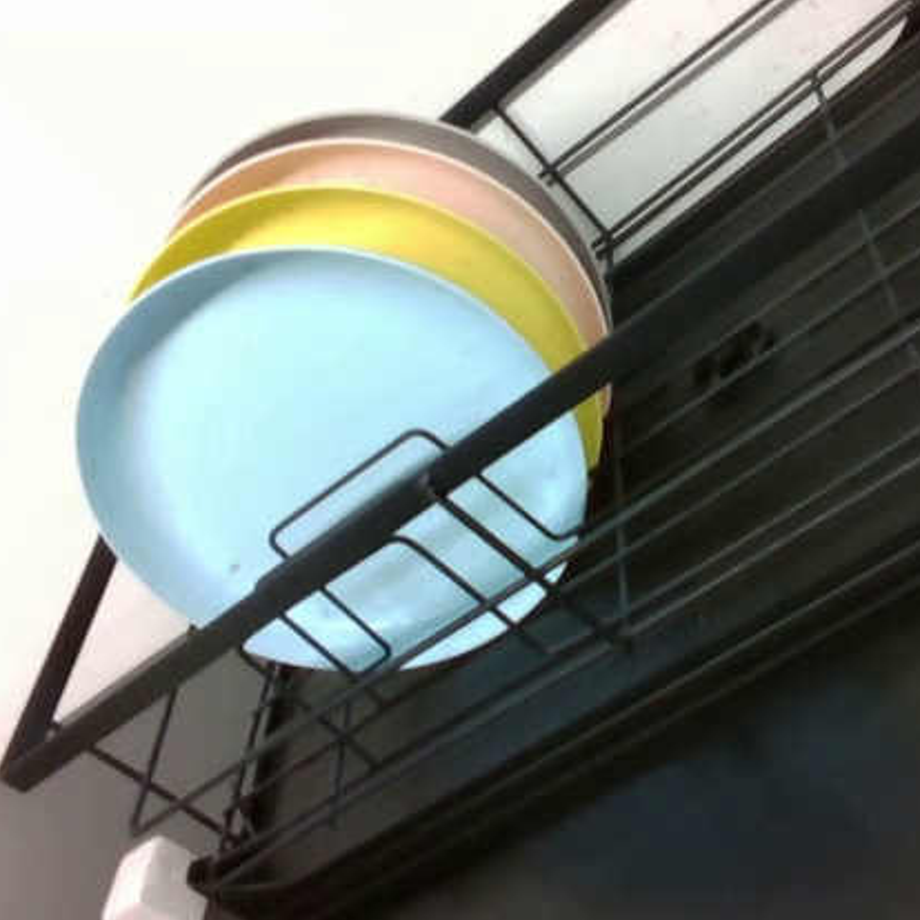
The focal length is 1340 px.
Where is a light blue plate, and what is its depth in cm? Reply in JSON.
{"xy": [263, 370], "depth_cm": 49.5}
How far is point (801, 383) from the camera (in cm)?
53.8
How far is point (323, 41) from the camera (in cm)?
61.9
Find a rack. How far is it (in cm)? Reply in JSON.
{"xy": [905, 325], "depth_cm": 51.6}
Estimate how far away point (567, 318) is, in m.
0.506
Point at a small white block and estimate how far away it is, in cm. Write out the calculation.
Location: (156, 910)
Endpoints: (116, 880), (202, 909)
Size in the image = √((202 - 116)² + (909 - 880)²) = 91 px
Physical size ≈ 4.0 cm
Distance from the camera = focal length · physical size / size in the image = 1340 · 4.0 / 91 = 58.9 cm
